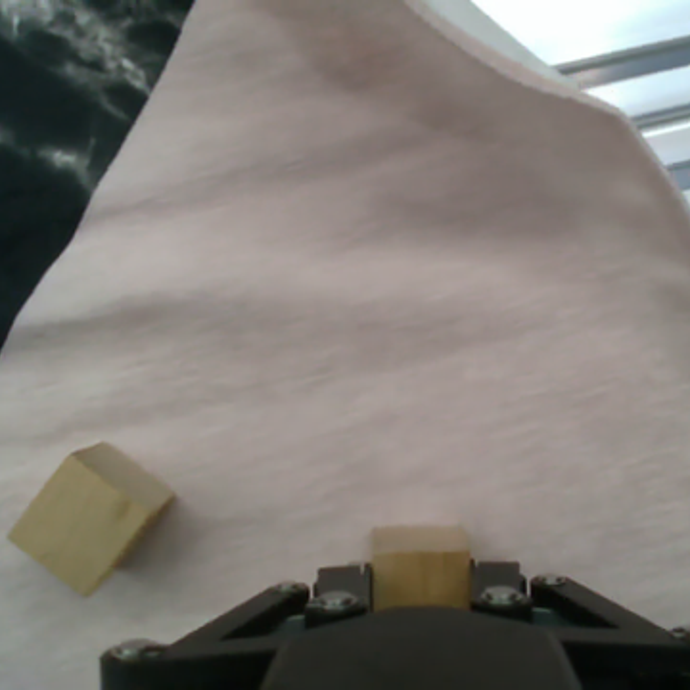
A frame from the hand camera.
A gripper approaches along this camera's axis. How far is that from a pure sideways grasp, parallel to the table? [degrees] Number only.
86
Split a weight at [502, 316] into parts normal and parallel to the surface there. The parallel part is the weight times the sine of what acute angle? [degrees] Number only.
2
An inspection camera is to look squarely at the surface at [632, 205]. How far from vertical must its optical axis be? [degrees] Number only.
54
